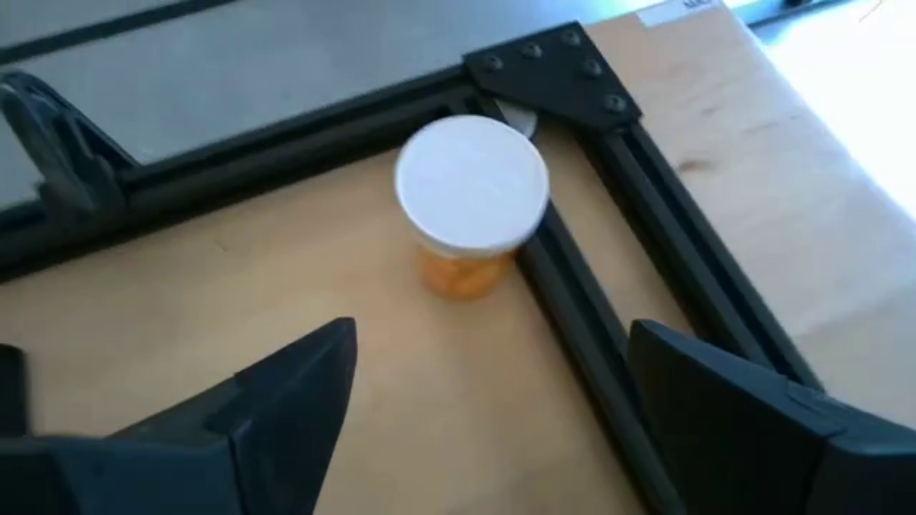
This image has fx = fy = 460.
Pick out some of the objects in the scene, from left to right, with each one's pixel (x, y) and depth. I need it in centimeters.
- black plastic bracket: [80, 165], 17.6 cm
- black metal frame: [92, 198], 17.2 cm
- orange pill bottle: [471, 190], 13.5 cm
- black plastic bracket: [560, 72], 20.7 cm

